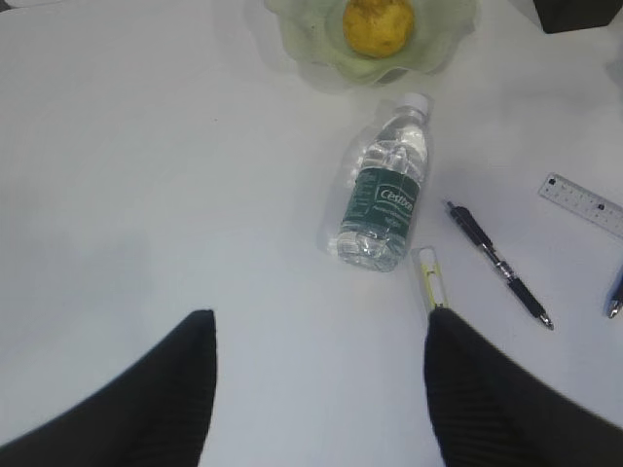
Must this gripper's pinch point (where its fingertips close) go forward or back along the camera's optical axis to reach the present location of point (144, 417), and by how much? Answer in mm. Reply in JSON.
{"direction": "back", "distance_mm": 46}

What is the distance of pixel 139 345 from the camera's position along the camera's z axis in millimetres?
454

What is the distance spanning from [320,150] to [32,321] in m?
0.329

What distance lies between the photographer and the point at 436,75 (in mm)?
528

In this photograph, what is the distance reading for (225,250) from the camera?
1.566ft

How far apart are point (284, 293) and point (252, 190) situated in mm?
113

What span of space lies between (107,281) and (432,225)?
0.325 m

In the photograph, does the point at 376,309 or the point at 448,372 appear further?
the point at 376,309

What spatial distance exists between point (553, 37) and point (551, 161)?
15.1 centimetres

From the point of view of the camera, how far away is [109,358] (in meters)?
0.452

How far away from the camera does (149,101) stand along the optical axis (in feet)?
1.752

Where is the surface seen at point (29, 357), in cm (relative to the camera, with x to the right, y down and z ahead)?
(-26.6, 13.2, 45.5)

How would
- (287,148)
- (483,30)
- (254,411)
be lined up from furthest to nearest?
(483,30) > (287,148) > (254,411)

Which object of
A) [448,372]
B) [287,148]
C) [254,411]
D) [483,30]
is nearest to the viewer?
[448,372]

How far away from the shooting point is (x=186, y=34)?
22.05 inches

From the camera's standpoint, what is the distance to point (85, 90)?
1.779ft

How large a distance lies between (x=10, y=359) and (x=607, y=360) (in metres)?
0.548

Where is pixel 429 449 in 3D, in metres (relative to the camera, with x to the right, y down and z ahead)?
(0.101, 0.200, 0.415)

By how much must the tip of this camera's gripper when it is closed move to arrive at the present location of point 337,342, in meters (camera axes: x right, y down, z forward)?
(0.021, 0.085, 0.325)

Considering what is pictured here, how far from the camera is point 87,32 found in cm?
56.8

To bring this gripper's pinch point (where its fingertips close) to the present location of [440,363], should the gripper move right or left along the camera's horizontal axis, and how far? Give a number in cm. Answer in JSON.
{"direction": "right", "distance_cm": 2.6}

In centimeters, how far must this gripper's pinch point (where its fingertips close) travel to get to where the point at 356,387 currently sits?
33.8

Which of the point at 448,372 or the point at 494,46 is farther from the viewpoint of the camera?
the point at 494,46

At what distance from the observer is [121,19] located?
0.570 metres

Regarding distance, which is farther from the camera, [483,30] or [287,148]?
[483,30]

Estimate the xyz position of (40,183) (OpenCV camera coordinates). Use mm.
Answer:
(-287, -36, 510)

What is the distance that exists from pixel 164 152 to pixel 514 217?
36.5cm
